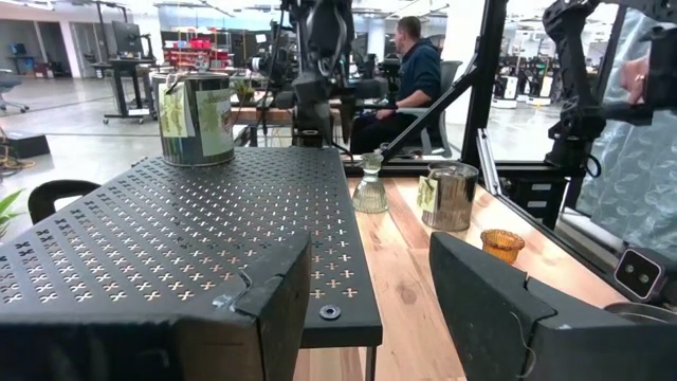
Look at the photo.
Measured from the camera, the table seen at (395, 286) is 0.4 metres away.
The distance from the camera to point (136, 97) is 4.2 metres.
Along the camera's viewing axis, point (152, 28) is 3.8 metres out.
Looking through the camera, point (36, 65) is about 4.2 metres away.
